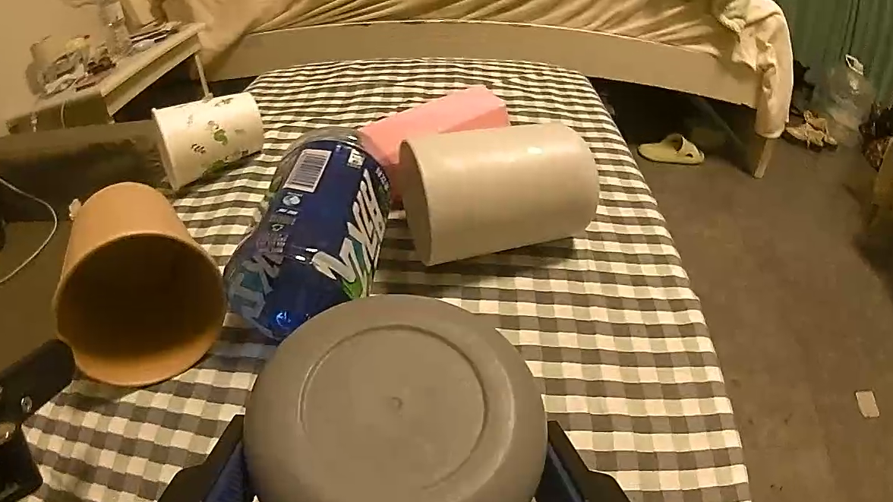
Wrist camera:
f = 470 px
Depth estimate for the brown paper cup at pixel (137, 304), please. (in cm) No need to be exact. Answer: The camera is separated from the brown paper cup at pixel (137, 304) by 25 cm.
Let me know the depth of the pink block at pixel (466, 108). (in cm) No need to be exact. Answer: The pink block at pixel (466, 108) appears at a camera distance of 28 cm.
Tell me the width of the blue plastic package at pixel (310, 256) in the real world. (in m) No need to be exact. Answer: A gripper closing on the blue plastic package at pixel (310, 256) needs an opening of about 0.06 m.
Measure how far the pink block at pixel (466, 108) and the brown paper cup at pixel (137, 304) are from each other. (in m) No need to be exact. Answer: From the pink block at pixel (466, 108) to the brown paper cup at pixel (137, 304) it is 0.24 m.
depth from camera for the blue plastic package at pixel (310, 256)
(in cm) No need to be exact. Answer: From the viewpoint of this photo, the blue plastic package at pixel (310, 256) is 19 cm away.
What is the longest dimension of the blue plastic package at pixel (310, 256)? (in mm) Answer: In real life, the blue plastic package at pixel (310, 256) is about 108 mm long.
